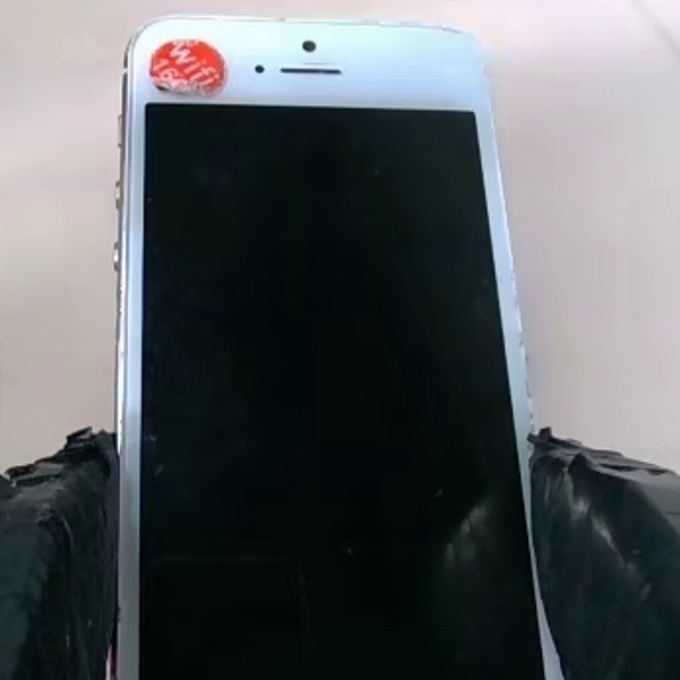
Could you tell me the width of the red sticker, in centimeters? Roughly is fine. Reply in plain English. The physical width of the red sticker comes out to 1 centimetre.
